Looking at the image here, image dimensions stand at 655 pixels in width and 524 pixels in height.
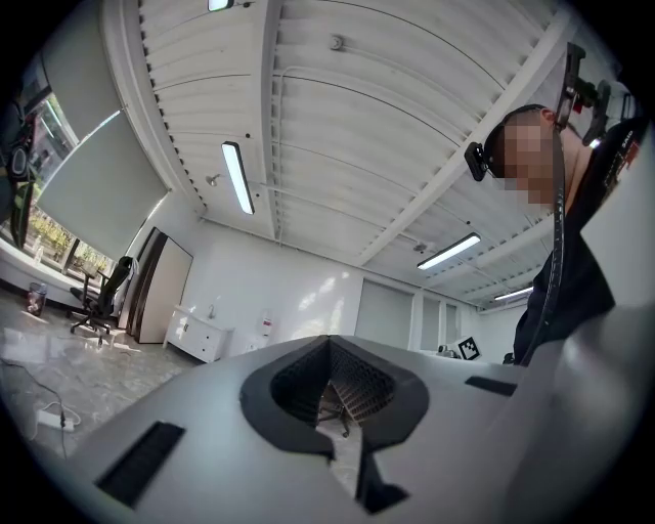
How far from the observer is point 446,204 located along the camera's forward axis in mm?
1653

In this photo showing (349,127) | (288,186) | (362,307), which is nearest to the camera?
(349,127)

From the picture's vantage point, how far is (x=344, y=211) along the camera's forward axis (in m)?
2.30

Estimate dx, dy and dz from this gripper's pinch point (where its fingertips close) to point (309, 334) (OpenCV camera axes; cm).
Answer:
(-34.9, 135.4, 269.4)

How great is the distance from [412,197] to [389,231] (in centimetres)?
64.5

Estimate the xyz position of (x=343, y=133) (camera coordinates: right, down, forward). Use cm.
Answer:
(16.0, -127.6, 128.1)

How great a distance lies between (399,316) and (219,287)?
13.557 feet

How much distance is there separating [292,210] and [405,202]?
1785mm

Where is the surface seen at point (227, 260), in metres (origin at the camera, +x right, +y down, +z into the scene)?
(-2.119, -0.016, 2.963)

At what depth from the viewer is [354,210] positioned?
2228 mm

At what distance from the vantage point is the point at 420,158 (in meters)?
1.28

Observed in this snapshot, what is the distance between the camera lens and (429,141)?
1103 millimetres

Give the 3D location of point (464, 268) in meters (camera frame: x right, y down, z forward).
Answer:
(2.981, 0.163, 2.725)

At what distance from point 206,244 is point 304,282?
241.9cm

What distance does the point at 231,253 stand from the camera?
3043 millimetres

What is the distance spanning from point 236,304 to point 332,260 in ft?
7.23

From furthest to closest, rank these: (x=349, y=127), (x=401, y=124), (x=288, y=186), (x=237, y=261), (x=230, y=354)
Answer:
1. (x=237, y=261)
2. (x=230, y=354)
3. (x=288, y=186)
4. (x=349, y=127)
5. (x=401, y=124)

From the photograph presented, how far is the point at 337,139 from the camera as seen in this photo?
1.35 m

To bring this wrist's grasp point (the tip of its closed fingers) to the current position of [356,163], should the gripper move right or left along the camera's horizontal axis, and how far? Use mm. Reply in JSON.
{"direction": "right", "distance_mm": 322}

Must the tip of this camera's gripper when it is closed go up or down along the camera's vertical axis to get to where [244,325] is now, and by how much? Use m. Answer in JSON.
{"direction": "down", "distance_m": 1.168}

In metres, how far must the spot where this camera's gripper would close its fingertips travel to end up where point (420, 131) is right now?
1.79

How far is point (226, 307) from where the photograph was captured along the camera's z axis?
262.4cm

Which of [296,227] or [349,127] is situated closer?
[349,127]

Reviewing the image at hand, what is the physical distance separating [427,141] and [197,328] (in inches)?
154.72

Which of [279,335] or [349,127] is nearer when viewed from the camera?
[349,127]

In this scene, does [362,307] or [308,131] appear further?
[362,307]

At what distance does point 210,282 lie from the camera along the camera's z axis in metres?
2.71
